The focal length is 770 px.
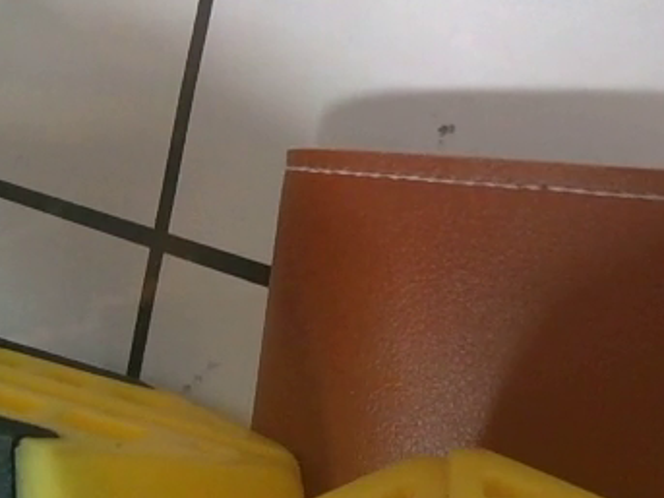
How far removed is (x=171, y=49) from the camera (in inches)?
6.16

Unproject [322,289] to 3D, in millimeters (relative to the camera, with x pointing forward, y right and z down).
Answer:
(113, -1, 6)

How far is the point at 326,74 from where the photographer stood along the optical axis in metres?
0.13

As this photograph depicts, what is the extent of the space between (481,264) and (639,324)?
2.1 centimetres

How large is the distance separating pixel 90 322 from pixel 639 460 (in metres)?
0.12

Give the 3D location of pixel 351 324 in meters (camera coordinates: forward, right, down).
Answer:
(0.110, 0.003, 0.011)

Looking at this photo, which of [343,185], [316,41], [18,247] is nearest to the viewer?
[343,185]

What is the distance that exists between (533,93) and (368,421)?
54mm

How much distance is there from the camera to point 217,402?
0.482 ft

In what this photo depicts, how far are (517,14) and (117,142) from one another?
0.294ft

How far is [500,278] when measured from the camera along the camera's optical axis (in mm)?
94

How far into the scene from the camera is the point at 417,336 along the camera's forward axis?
0.10 metres

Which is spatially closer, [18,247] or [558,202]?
[558,202]

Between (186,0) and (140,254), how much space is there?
51 millimetres

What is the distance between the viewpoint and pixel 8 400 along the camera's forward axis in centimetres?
10.1

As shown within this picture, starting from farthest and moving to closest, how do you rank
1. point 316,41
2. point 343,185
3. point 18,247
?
point 18,247 > point 316,41 > point 343,185

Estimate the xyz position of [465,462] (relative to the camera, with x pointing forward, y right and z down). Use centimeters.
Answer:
(8.6, 1.5, 2.4)

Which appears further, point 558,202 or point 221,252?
point 221,252

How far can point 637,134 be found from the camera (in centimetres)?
10.3

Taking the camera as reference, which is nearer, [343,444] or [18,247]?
[343,444]

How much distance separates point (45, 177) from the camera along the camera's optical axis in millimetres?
178

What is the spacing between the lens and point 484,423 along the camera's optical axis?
97 mm

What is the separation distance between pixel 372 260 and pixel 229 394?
0.171 ft
